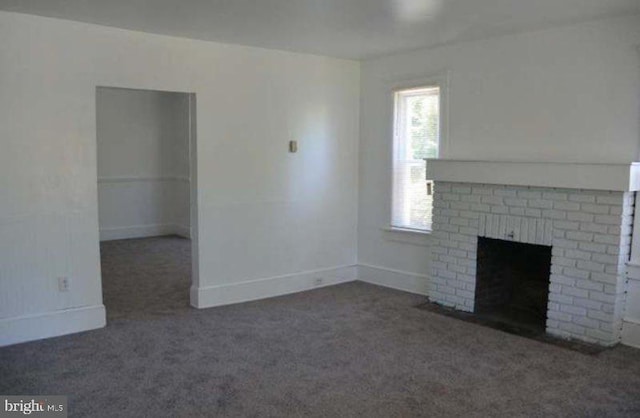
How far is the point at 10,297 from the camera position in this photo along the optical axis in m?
4.14

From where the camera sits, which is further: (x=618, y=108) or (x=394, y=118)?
(x=394, y=118)

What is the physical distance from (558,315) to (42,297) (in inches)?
151

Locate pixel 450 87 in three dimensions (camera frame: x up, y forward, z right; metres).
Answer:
(1.08, 5.17, 1.16)

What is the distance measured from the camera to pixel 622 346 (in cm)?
417

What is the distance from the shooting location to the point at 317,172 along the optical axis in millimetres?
5840

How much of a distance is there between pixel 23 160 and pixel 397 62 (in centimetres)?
339

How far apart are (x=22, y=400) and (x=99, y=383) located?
16.3 inches

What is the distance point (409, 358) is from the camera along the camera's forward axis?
3902 mm

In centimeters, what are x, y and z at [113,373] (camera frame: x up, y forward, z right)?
(-102, 361, -128)

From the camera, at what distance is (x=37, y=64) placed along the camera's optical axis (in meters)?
4.12

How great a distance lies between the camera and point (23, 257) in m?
4.16

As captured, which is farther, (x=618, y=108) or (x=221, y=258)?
(x=221, y=258)

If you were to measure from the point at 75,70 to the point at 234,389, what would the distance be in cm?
261

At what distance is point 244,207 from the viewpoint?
5.30 m

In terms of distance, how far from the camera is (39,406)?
317 cm

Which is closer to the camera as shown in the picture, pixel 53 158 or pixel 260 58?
pixel 53 158

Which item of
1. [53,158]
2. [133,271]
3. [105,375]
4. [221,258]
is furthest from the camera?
[133,271]

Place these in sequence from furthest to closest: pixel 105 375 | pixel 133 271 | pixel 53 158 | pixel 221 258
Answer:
pixel 133 271 → pixel 221 258 → pixel 53 158 → pixel 105 375

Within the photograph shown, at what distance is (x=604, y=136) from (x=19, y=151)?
419cm

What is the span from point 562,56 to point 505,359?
90.5 inches

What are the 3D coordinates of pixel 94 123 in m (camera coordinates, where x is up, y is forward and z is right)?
(0.65, 4.42, -1.71)

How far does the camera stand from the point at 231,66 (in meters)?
5.09
